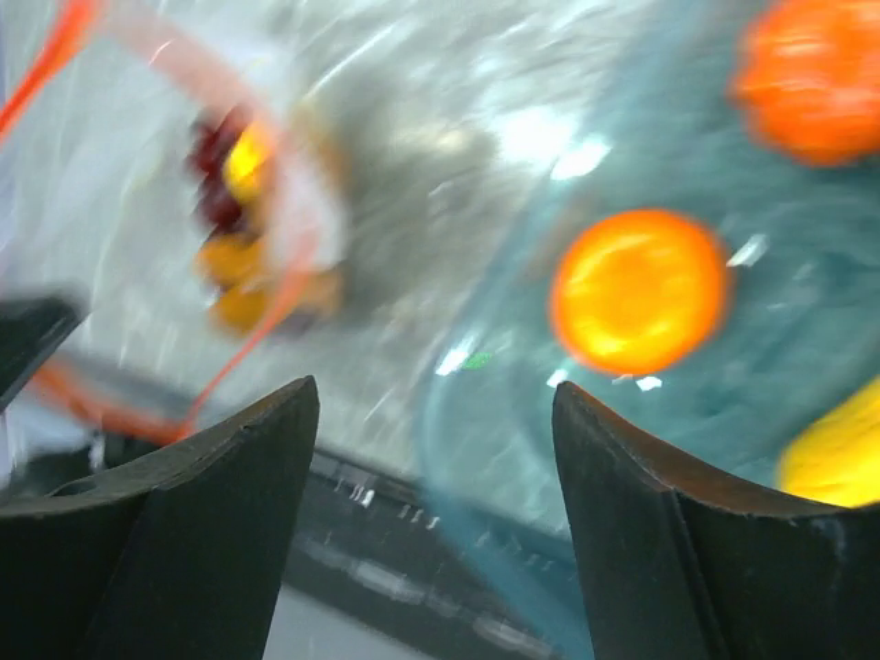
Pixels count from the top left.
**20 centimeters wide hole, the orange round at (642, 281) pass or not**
yes

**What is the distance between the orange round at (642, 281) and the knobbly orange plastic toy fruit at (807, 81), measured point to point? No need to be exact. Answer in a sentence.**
The distance separating the orange round at (642, 281) and the knobbly orange plastic toy fruit at (807, 81) is roughly 10 centimeters.

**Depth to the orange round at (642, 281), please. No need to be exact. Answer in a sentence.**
From the lens, the orange round at (642, 281) is about 25 centimeters away.

